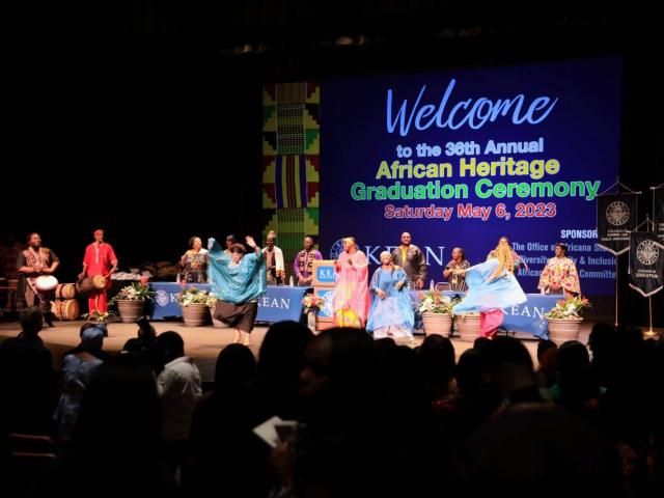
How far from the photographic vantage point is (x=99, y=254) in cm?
1285

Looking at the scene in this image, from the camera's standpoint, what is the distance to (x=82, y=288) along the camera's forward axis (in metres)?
12.7

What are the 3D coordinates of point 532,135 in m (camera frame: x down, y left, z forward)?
(-1.90, -3.36, 13.42)

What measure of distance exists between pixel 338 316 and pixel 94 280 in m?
4.08

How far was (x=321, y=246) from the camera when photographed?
49.9 ft

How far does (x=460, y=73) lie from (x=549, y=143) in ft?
6.46

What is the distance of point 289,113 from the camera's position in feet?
50.8

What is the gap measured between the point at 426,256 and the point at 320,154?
2916 millimetres

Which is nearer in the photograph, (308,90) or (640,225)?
(640,225)

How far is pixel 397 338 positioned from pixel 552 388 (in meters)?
7.55

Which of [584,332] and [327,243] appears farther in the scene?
[327,243]

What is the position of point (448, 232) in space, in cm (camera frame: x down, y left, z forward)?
(-28, -205, 1412)

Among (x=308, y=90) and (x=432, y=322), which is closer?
(x=432, y=322)

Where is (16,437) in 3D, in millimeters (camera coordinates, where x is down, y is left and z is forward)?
(742, 1244, 3162)

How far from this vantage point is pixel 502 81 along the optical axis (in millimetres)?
13539

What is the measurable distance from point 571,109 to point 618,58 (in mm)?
1052

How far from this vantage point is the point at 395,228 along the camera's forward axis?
14523mm

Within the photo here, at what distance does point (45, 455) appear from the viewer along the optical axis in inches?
119

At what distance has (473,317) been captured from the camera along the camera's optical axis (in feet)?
37.5

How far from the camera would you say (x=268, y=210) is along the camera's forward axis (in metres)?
15.8

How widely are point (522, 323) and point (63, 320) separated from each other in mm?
7859
